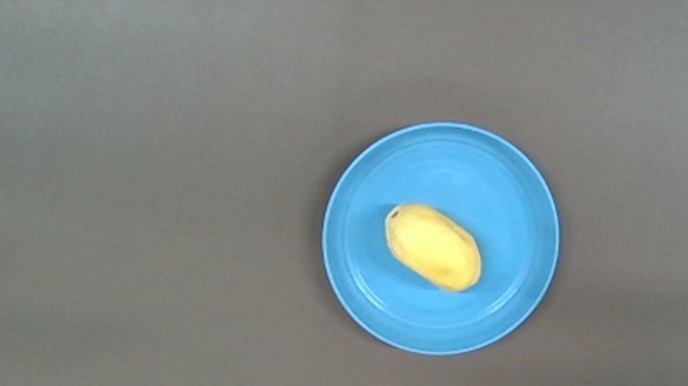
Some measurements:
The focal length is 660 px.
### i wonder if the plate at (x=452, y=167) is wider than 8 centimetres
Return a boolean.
true

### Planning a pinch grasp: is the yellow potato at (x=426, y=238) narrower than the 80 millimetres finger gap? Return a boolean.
true

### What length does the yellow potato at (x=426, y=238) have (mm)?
about 87 millimetres

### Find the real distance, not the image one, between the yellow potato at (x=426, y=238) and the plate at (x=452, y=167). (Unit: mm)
about 77 millimetres

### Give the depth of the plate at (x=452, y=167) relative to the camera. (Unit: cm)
about 55.6 centimetres

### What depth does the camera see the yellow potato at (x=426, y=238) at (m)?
about 0.515 metres

